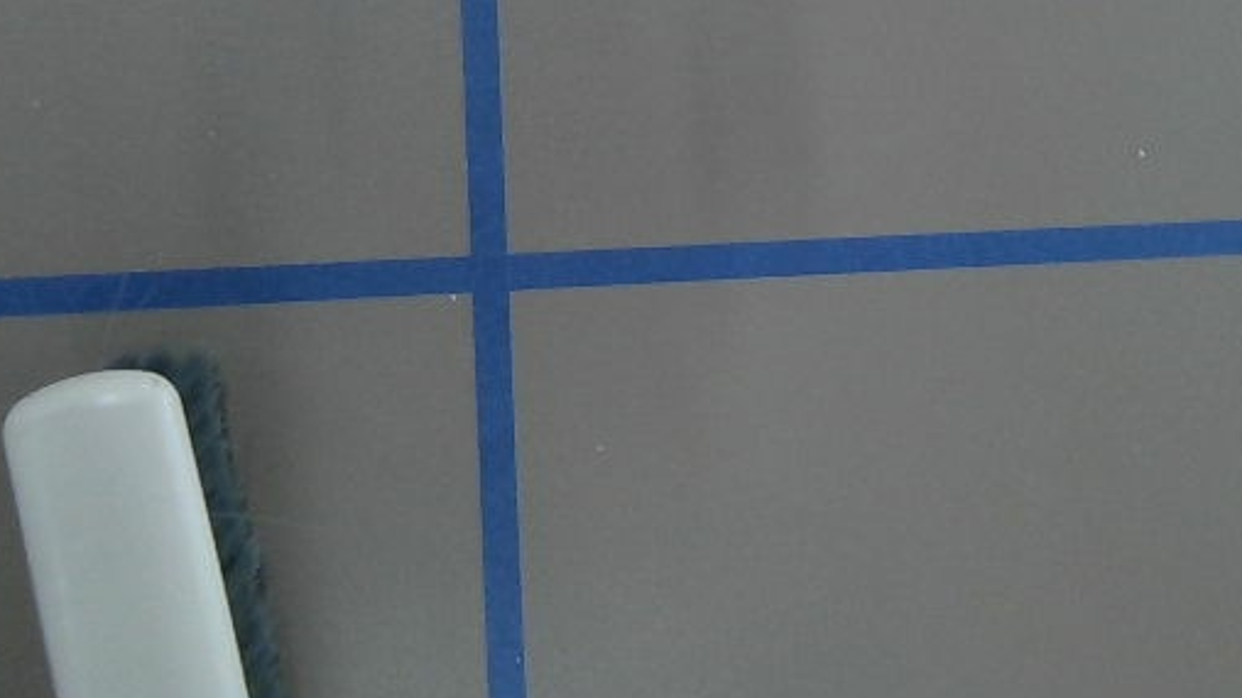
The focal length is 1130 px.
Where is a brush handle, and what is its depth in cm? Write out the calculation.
Location: (126, 576)
Edge pixels: (46, 635), (223, 597)
Span in pixels = √((223 − 46)² + (635 − 597)²) = 181 px
Actual span ≈ 3.7 cm
Distance from the camera = focal length × actual span ÷ span in pixels = 1130 × 3.7 ÷ 181 = 23.1 cm
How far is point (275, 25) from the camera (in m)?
0.296
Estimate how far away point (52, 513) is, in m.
0.238
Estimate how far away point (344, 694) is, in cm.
29.4
